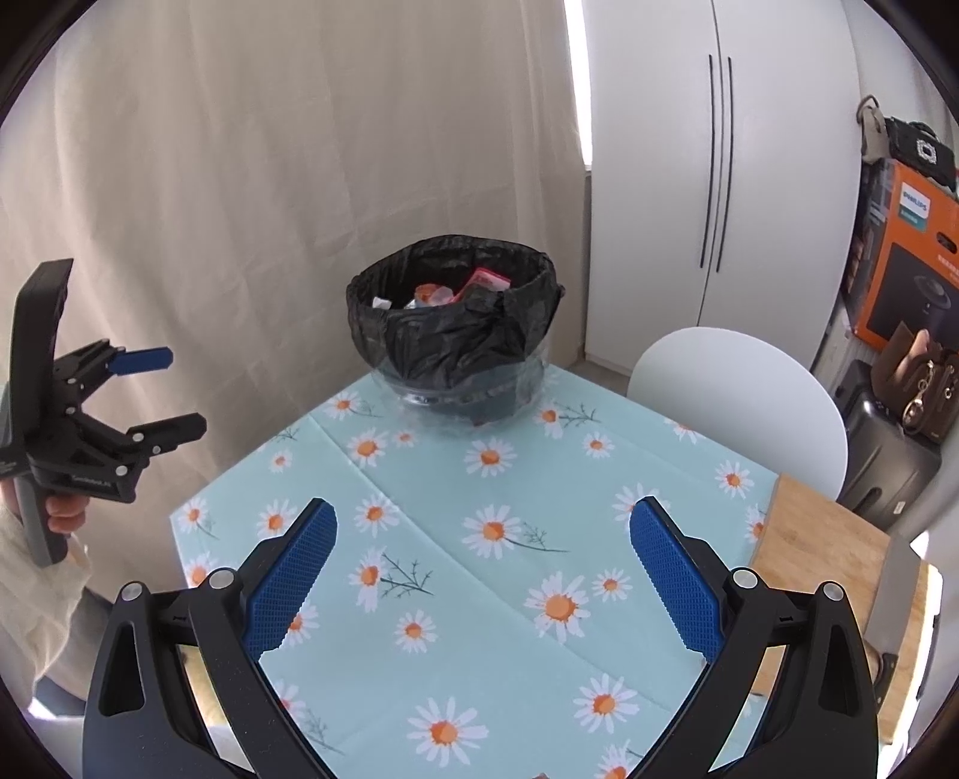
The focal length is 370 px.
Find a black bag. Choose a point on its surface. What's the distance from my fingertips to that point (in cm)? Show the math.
Where the fingertips would meet: pixel (481, 500), depth ≈ 12.9 cm
Black bag: pixel (459, 336), depth ≈ 32.5 cm
Ahead = object depth - fingertip depth = 32.5 - 12.9 = 19.6 cm
Right of the fingertips ≈ -1.8 cm
Down from the fingertips ≈ -9.1 cm
Distance = sqrt(ahead^2 + right^2 + down^2) = sqrt(19.6^2 + (-1.8)^2 + (-9.1)^2) = 21.7 cm
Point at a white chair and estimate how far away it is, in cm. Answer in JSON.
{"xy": [744, 402], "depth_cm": 44.3}
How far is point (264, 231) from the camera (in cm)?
52.5
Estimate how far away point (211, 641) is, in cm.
4.5
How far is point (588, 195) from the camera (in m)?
1.239
